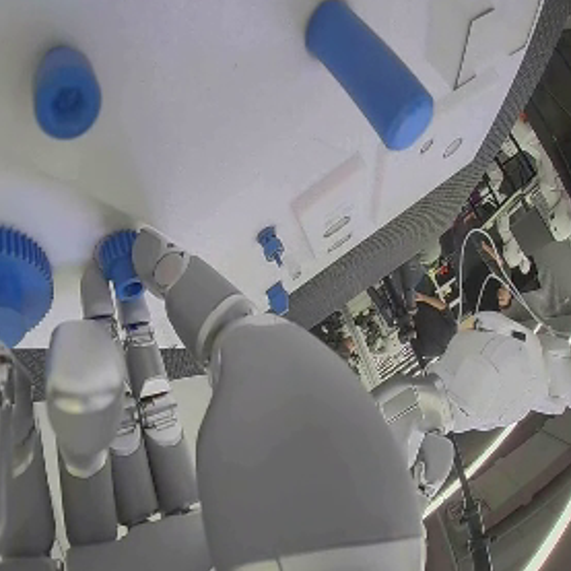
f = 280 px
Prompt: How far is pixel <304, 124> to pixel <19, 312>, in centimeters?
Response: about 14.1 cm

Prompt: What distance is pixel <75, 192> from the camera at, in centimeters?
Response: about 8.1 cm

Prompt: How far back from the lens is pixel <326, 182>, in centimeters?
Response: about 17.9 cm

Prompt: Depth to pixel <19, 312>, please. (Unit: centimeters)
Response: about 7.3 cm

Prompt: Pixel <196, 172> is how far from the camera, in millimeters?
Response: about 113 mm

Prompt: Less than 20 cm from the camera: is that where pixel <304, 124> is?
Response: yes

